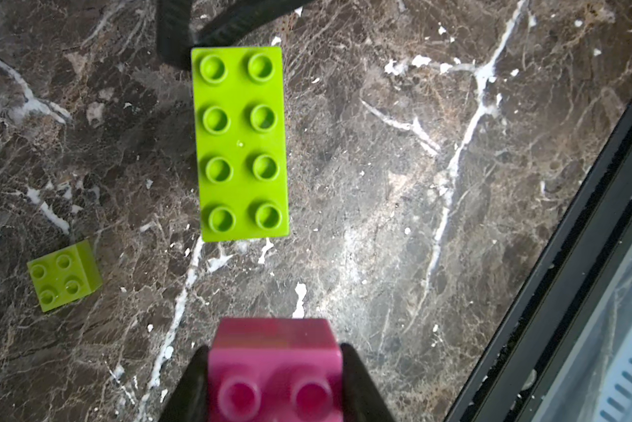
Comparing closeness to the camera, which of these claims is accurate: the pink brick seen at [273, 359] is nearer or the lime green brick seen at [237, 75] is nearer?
the pink brick is nearer
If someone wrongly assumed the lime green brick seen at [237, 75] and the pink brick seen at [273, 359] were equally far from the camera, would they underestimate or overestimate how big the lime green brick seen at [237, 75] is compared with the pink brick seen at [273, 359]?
underestimate
